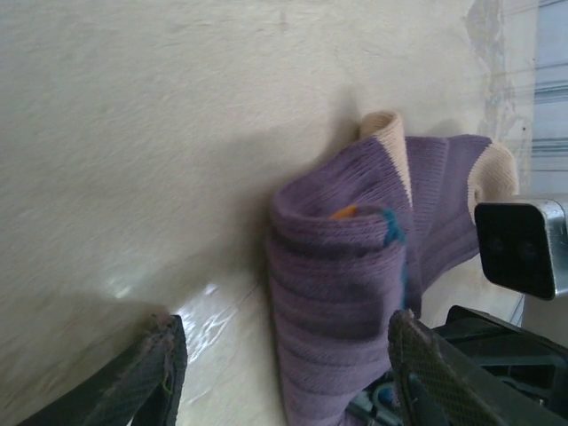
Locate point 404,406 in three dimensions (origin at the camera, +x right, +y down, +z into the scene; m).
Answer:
(0.030, 0.047, 0.083)

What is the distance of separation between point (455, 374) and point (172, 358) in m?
0.062

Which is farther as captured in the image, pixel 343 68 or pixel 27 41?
pixel 343 68

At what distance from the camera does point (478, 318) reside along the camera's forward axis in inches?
6.83

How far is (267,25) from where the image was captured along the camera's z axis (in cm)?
11.1

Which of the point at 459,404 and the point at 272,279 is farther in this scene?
the point at 272,279

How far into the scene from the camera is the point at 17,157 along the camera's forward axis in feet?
0.224

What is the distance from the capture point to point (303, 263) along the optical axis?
10.1cm

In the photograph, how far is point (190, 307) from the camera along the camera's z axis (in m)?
0.100

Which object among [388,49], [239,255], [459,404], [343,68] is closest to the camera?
[459,404]

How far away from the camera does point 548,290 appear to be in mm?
142

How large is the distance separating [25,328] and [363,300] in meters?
0.083

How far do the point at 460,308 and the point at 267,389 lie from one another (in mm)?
121

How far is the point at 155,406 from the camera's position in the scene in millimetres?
81

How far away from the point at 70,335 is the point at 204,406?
5.0cm

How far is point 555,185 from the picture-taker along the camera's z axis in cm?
47.0

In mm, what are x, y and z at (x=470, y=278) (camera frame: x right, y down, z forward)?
(163, 58, 294)
